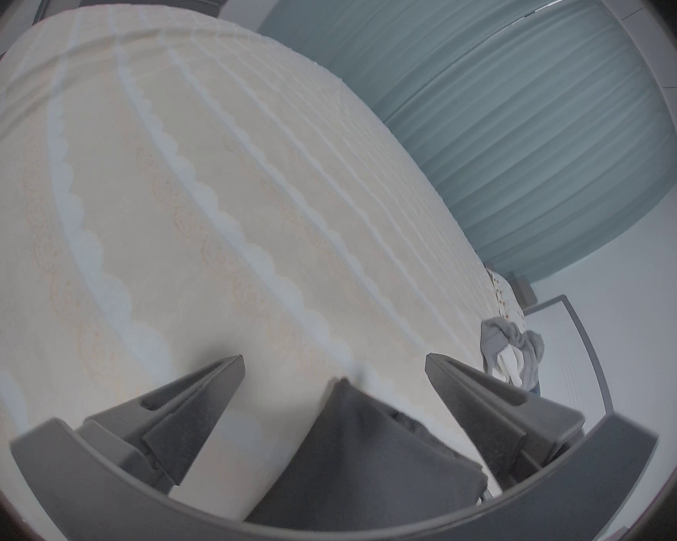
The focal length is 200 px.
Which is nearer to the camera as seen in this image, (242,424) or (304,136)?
(242,424)

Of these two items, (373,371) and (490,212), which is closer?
(373,371)

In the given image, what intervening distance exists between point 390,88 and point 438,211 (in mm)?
1071

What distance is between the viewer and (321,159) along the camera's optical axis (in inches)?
9.36

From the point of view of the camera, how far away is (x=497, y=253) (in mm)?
1315

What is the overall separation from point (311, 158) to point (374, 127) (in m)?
0.618

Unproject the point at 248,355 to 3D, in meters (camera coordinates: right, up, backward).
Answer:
(-0.047, -0.045, -0.097)

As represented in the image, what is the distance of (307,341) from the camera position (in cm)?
12.5

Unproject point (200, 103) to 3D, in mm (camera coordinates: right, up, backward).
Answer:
(-138, 166, -135)

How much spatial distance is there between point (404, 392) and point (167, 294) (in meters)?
0.195

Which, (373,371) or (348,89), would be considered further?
(348,89)

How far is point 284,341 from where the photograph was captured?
0.376ft

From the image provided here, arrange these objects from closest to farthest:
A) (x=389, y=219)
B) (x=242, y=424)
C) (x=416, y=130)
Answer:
1. (x=242, y=424)
2. (x=389, y=219)
3. (x=416, y=130)

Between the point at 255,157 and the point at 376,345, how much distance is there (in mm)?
199

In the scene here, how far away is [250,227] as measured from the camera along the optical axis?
5.09 inches

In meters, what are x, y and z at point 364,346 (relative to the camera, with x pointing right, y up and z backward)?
(0.020, -0.061, -0.156)

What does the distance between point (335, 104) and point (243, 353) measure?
0.609m

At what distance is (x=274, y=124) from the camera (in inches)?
8.00

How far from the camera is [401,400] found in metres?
0.158

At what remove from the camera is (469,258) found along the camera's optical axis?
0.786 meters

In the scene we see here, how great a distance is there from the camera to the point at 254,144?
0.539 ft

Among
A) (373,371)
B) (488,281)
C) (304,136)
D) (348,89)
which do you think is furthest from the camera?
(488,281)

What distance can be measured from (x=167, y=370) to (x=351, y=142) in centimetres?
43.1
